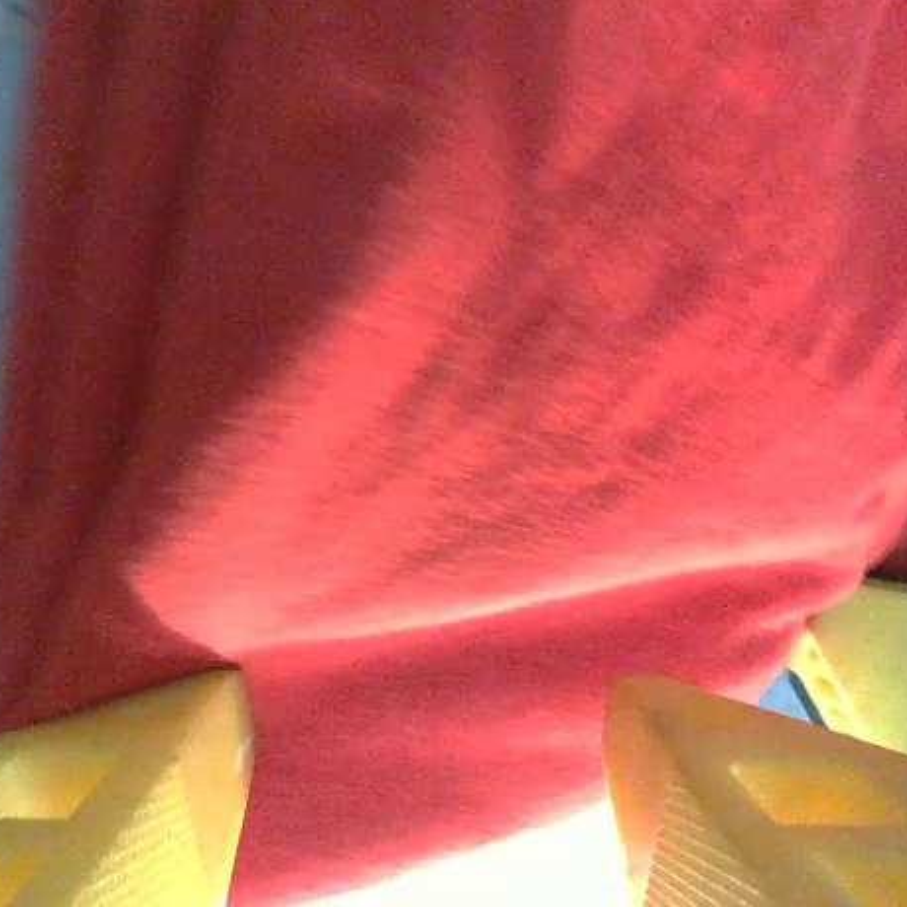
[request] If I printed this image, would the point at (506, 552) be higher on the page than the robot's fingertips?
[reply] Yes
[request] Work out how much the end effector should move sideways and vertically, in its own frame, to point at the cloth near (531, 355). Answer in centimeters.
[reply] Right 1.3 centimeters, up 4.0 centimeters
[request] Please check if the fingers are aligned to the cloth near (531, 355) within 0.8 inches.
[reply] No
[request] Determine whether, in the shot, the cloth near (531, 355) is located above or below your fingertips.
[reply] Above
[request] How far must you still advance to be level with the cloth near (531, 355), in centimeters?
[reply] Roughly 1.8 centimeters
